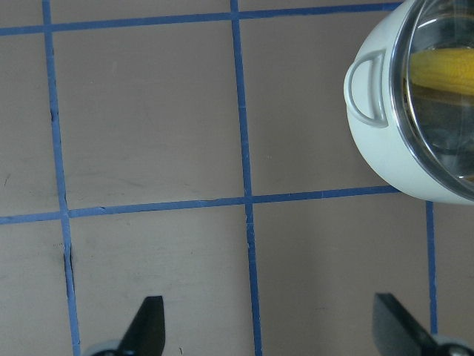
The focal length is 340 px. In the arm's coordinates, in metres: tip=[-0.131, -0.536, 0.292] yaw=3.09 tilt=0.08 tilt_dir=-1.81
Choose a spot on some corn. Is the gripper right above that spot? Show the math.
Corn: pixel (445, 70)
Spot straight below the gripper: (245, 217)
Gap right in the image ≈ 0.209 m
Gap up in the image ≈ 0.165 m
Image right, in the arm's axes = (cos(yaw), sin(yaw)) = (cos(3.09), sin(3.09)) = (-0.999, 0.052)
Image up, in the arm's axes = (-sin(yaw), cos(yaw)) = (-0.052, -0.999)
Move = gap right * image right + gap up * image up = 0.209 * (-0.999, 0.052) + 0.165 * (-0.052, -0.999) = (-0.217, -0.154) m
Target = tip + move = (-0.131, -0.536) + (-0.217, -0.154) = (-0.348, -0.690) m
Distance to move = sqrt((-0.217)^2 + (-0.154)^2) = 0.266 m
Lined up (within 0.02 m)? 0.266 >= 0.02, so no
